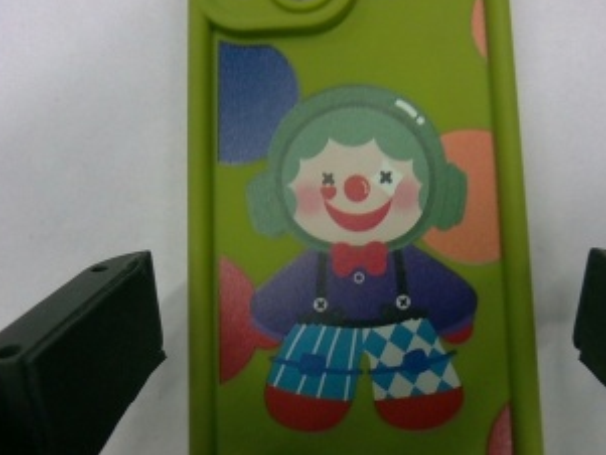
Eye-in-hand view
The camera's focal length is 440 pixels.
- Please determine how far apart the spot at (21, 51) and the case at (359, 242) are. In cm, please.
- Estimated: 10.5 centimeters.
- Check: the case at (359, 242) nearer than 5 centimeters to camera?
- No.
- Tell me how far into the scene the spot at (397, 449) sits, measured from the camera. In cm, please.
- It's 9.8 centimeters away.
